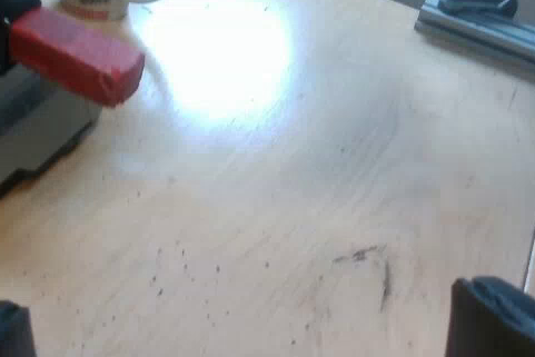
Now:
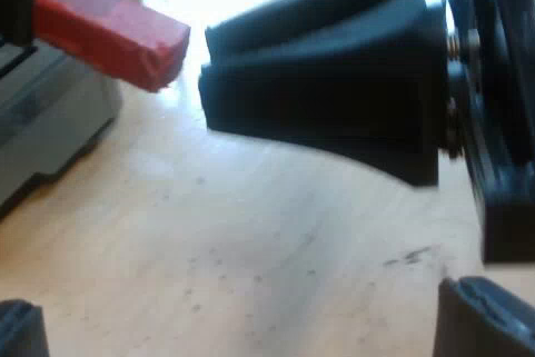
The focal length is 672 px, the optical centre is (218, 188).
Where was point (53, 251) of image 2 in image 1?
[33, 240]
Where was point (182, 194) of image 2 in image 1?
[154, 191]
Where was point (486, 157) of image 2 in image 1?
moved
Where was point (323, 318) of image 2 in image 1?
[273, 305]
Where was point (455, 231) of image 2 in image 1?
[401, 231]
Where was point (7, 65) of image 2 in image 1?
out of view
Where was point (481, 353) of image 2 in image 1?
on the gripper
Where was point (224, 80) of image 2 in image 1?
moved
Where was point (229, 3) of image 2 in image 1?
[209, 17]
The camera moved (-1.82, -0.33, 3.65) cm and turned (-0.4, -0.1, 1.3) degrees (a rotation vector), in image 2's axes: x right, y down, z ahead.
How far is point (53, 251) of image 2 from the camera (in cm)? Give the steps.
Match in image 1: (33, 240)
Lens distortion: small
Corrected for the turn = (33, 240) rotated by (0.4, 0.1, -1.3) degrees = (36, 239)
Shift in x = 36 − 53 = -17 px
Pixels from centre = 36 − 218 = -182 px
Depth = (focal length × move right − pixels from centre × move ahead) ÷ shift = (672 × (-1.82) − (-182) × 3.65) ÷ (-17) = (-1223.04 − (-664.3)) ÷ (-17) = -558.74 ÷ (-17) = 32.9 cm
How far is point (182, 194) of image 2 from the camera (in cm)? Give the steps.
Match in image 1: (154, 191)
Lens distortion: small
Corrected for the turn = (154, 191) rotated by (0.4, 0.1, -1.3) degrees = (155, 188)
Shift in x = 155 − 182 = -27 px
Pixels from centre = 155 − 218 = -63 px
Depth = (focal length × move right − pixels from centre × move ahead) ÷ shift = (672 × (-1.82) − (-63) × 3.65) ÷ (-27) = (-1223.04 − (-229.95)) ÷ (-27) = -993.09 ÷ (-27) = 36.8 cm
